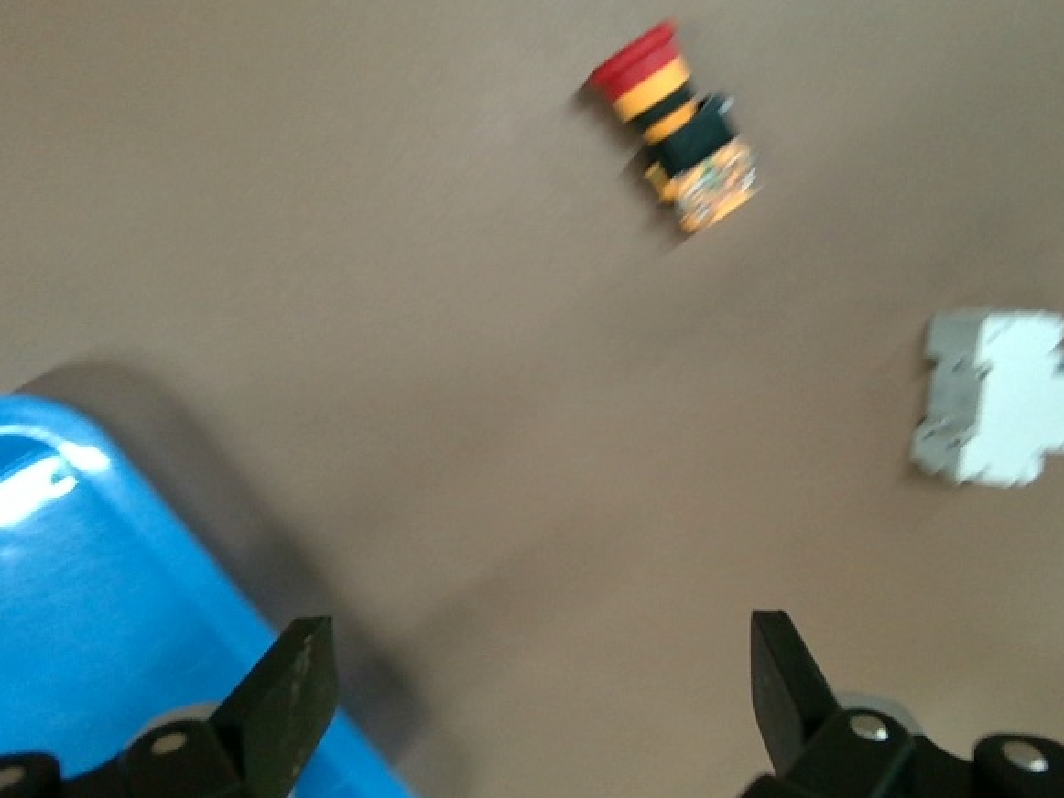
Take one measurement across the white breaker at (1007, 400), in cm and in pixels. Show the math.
Actual span ≈ 8.0 cm
Edges: (997, 485), (1018, 310)
Span in the image = sqrt((1018 - 997)^2 + (485 - 310)^2) = 176 px
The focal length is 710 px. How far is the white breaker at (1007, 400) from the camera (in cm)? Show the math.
Depth = focal length * actual span / span in the image = 710 * 8.0 / 176 = 32.3 cm
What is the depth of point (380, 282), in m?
0.292
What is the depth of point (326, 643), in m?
0.144
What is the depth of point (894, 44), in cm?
32.1
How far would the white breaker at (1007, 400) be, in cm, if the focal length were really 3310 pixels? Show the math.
Depth = focal length * actual span / span in the image = 3310 * 8.0 / 176 = 150.5 cm
